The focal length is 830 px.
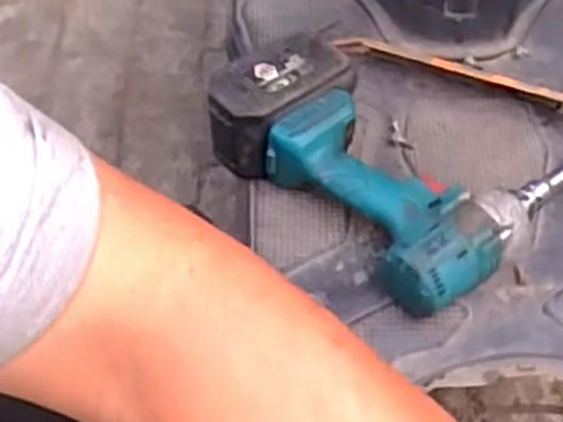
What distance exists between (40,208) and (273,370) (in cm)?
9.7

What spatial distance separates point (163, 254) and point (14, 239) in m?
0.053

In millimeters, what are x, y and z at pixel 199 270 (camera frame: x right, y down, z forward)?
(-29, 22, 319)

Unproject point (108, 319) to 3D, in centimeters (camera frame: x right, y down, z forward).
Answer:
(-5.9, 3.7, 30.7)

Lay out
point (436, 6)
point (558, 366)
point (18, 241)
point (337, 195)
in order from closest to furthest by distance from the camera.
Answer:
1. point (18, 241)
2. point (558, 366)
3. point (337, 195)
4. point (436, 6)

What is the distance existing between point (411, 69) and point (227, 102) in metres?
0.214

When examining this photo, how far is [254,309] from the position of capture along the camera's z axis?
12.38 inches

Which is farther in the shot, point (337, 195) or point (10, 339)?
point (337, 195)

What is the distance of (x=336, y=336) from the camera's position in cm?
32.4

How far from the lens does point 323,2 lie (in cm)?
83.1

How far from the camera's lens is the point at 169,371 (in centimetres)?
31.0

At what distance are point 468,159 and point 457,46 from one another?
0.141 m

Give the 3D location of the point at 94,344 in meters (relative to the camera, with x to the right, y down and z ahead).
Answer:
(-0.064, 0.047, 0.311)

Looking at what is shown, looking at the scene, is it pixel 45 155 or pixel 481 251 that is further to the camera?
pixel 481 251

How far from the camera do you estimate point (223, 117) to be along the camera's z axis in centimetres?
66.6

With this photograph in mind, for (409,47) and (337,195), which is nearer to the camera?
(337,195)

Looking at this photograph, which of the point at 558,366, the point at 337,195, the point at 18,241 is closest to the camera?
the point at 18,241

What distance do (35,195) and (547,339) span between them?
16.88 inches

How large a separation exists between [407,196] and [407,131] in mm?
131

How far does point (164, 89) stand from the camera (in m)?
1.234

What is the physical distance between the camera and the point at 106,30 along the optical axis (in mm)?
1275

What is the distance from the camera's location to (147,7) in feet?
4.289

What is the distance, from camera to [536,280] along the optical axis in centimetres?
63.6
